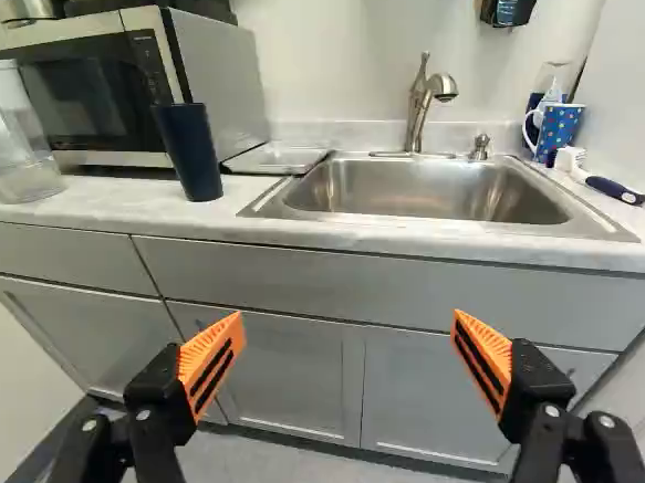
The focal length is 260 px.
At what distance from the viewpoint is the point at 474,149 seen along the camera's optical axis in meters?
0.826

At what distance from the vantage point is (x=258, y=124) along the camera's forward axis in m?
0.871

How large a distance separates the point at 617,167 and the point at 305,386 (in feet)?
2.806

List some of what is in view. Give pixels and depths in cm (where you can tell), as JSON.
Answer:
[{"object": "patterned mug", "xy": [559, 128], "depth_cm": 62.4}, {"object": "counter", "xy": [104, 208], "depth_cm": 54.5}, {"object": "faucet", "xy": [420, 106], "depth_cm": 69.7}, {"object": "flat tray", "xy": [277, 159]}, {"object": "sink", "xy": [424, 195], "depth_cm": 79.9}, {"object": "microwave", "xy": [219, 83], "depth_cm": 67.6}]

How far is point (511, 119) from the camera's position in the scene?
30.76 inches

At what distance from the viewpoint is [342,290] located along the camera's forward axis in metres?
0.467

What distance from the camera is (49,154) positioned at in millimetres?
612

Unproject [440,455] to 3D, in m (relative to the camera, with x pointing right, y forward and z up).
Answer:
(0.343, 0.690, -0.624)

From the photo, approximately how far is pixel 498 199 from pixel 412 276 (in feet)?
1.573

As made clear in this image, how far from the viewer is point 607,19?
558 millimetres

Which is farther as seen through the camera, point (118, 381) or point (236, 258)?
point (118, 381)

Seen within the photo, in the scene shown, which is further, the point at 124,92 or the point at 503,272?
the point at 124,92

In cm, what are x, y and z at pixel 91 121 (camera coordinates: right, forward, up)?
(-52.7, 65.8, 27.4)

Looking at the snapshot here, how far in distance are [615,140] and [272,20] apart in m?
0.941

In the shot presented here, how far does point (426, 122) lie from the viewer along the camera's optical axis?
32.98 inches

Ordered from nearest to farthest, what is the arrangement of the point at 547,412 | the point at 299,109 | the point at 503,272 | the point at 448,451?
the point at 547,412
the point at 503,272
the point at 448,451
the point at 299,109

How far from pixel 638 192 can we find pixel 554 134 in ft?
0.922

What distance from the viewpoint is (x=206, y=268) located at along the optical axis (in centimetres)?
51.6
